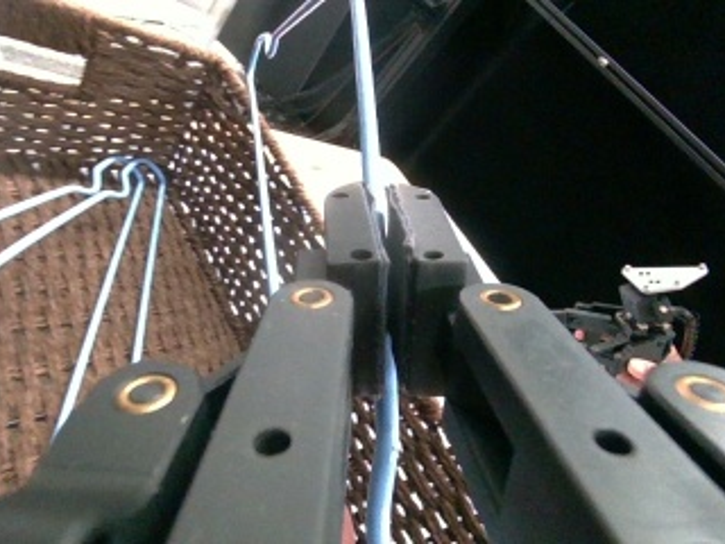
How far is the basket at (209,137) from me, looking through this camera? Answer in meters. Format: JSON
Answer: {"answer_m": 0.36}
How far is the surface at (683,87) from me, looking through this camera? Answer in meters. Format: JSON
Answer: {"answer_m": 1.22}
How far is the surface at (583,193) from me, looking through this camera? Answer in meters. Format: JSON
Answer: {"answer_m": 1.36}
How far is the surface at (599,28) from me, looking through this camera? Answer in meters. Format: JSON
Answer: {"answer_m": 1.34}
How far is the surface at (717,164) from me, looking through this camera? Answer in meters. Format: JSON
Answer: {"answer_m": 1.17}
